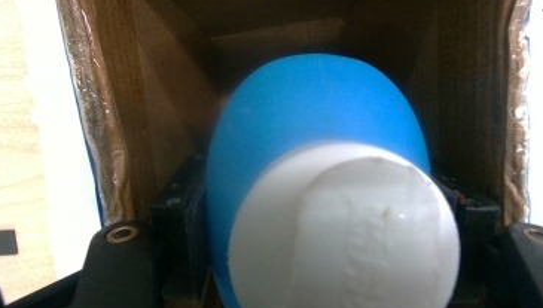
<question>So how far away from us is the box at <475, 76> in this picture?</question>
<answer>about 7.9cm</answer>
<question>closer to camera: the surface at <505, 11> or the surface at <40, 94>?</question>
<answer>the surface at <505, 11></answer>
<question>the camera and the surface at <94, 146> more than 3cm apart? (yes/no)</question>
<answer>yes</answer>
